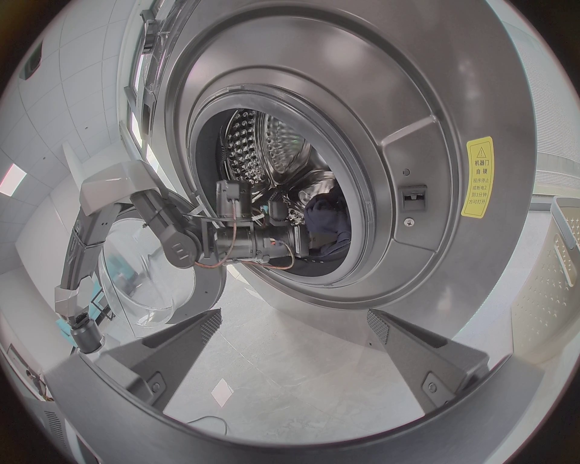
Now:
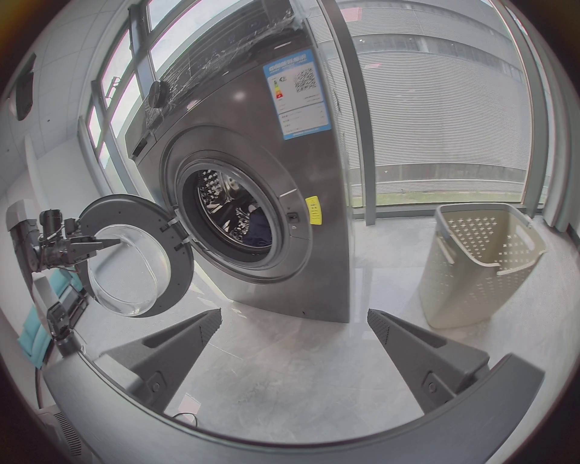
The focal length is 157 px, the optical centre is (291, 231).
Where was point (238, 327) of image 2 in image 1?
[279, 345]
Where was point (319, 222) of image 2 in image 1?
[480, 213]
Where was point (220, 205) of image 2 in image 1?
[261, 193]
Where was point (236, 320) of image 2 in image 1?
[278, 334]
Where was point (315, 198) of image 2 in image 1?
[489, 142]
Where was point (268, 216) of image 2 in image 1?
[351, 197]
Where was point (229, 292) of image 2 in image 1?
[271, 300]
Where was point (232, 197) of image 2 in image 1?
[278, 181]
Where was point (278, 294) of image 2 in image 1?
[340, 320]
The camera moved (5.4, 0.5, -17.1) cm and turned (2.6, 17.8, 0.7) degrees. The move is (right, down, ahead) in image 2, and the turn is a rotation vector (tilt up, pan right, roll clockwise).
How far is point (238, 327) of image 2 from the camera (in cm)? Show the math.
In image 1: (279, 345)
Lens distortion: too large to triangulate
Estimated depth ≈ 60.0 cm
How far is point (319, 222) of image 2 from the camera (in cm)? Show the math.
In image 1: (480, 213)
Lens distortion: too large to triangulate
Estimated depth ≈ 27.1 cm
